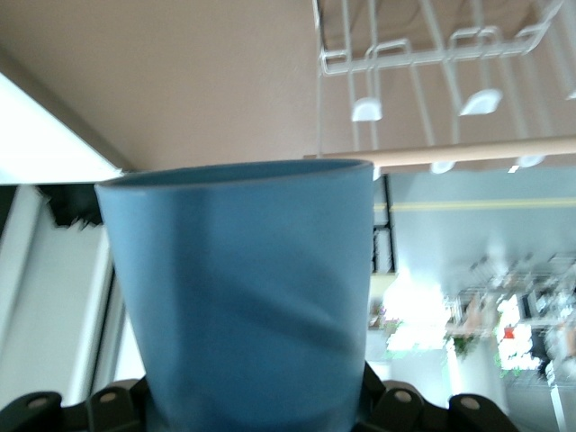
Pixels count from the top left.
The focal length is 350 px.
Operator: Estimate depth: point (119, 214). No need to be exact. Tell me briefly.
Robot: Relative to the camera, point (119, 214) sits at a depth of 3 in.
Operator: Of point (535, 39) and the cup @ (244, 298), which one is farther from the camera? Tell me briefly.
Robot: Of the cup @ (244, 298) and point (535, 39), the camera is farther from point (535, 39).
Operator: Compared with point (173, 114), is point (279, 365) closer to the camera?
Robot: Yes
